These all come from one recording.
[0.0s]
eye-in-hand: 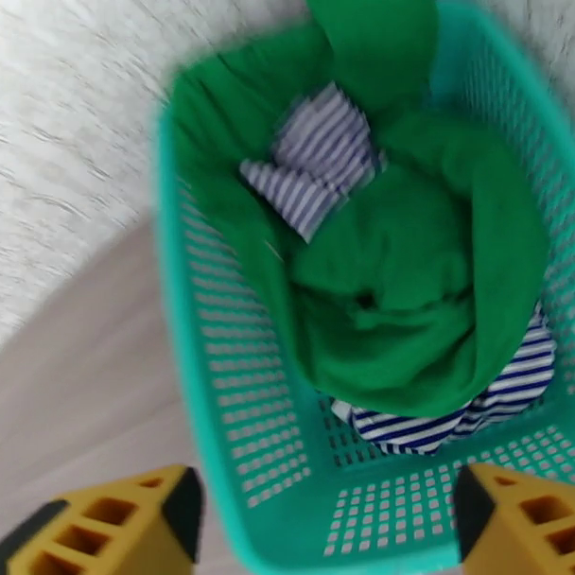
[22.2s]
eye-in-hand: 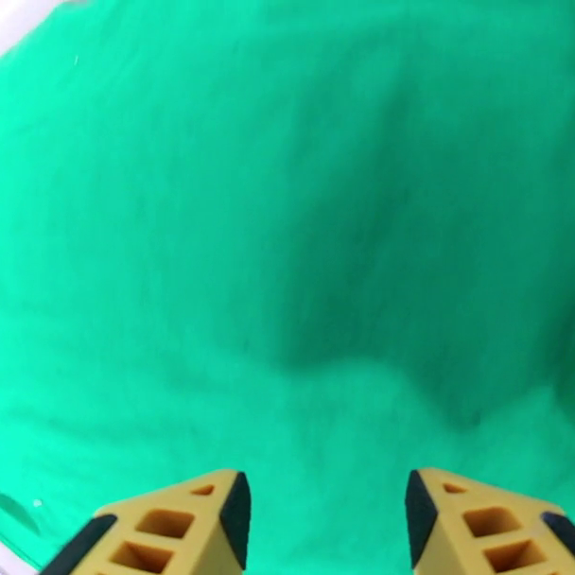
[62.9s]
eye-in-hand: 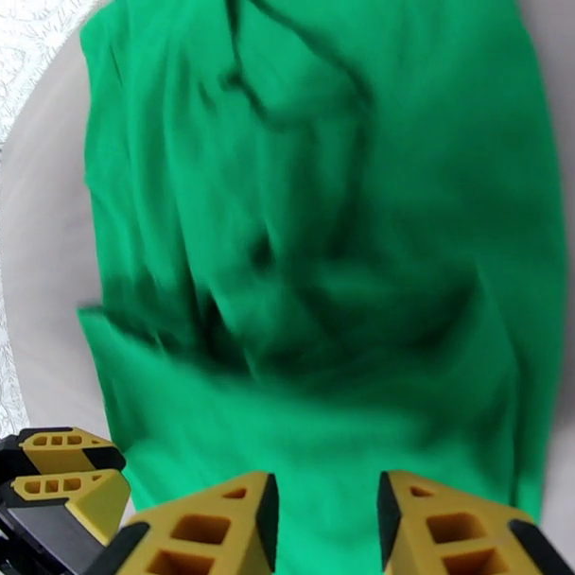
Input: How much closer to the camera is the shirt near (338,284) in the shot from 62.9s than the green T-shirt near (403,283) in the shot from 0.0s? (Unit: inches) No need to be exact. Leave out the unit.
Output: 4
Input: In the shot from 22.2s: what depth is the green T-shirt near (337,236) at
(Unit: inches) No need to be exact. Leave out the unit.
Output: 5
